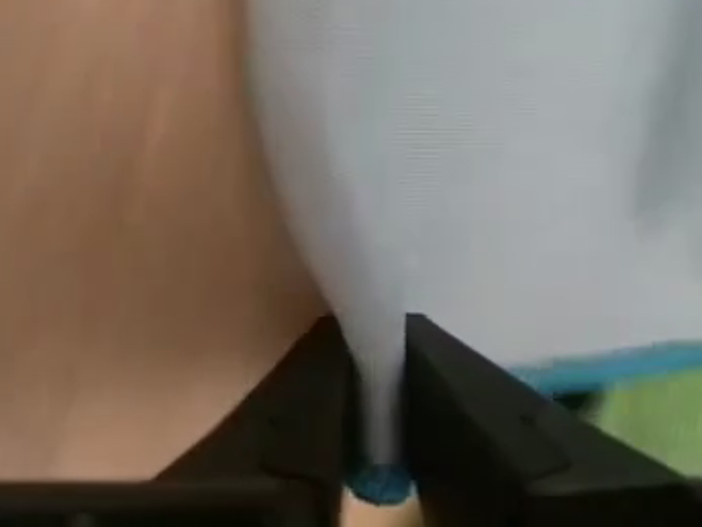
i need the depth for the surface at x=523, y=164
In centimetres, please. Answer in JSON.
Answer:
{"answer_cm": 11.6}
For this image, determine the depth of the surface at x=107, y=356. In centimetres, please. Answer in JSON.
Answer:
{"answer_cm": 9.0}
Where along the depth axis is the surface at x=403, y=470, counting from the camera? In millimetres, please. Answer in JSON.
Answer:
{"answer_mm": 98}
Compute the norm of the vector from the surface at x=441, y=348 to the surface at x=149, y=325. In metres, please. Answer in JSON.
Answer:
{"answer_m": 0.041}
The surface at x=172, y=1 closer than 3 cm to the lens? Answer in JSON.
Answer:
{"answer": false}
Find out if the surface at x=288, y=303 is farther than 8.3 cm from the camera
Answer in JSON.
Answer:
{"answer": true}
